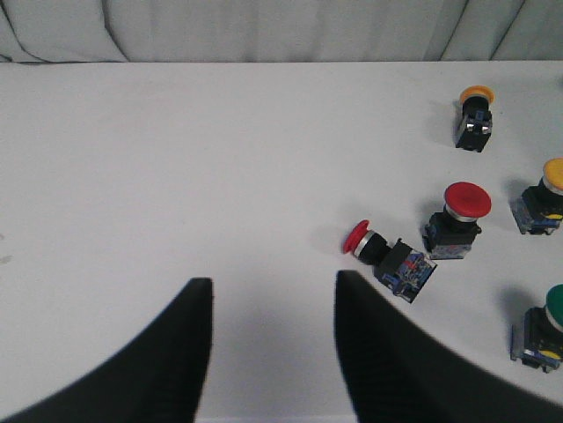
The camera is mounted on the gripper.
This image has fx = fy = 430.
[INFO] range to the spot at pixel [89, 193]: 45.8 cm
[INFO] the spot at pixel [69, 29] depth estimate: 55.0 cm
[INFO] the spot at pixel [422, 321] camera range: 37.3 cm
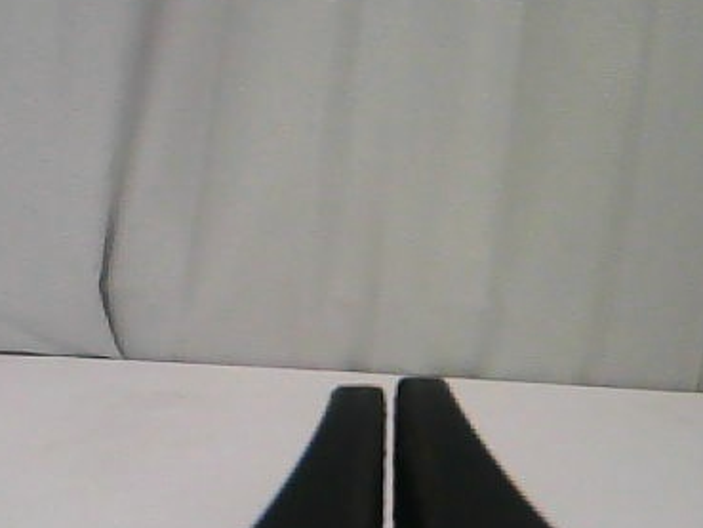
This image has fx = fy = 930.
[INFO] range to the spot at pixel [309, 525]: 8.3 cm
[INFO] the spot at pixel [378, 178] depth estimate: 64.0 cm
[INFO] the spot at pixel [162, 506] camera range: 53.5 cm
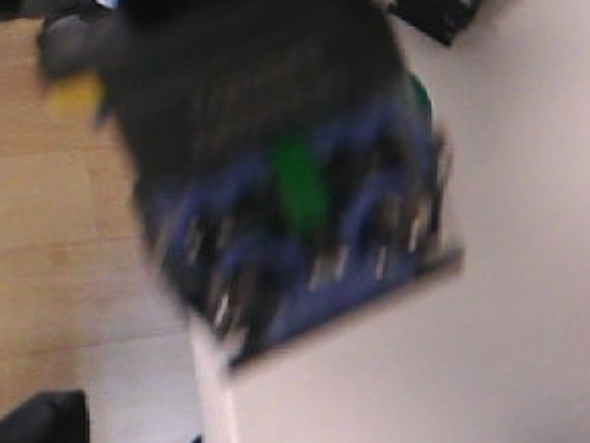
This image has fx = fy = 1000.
[INFO] range to the spot at pixel [296, 281]: 11.9 cm
[INFO] the spot at pixel [163, 19] depth estimate: 11.0 cm
[INFO] the spot at pixel [237, 395] camera range: 34.6 cm
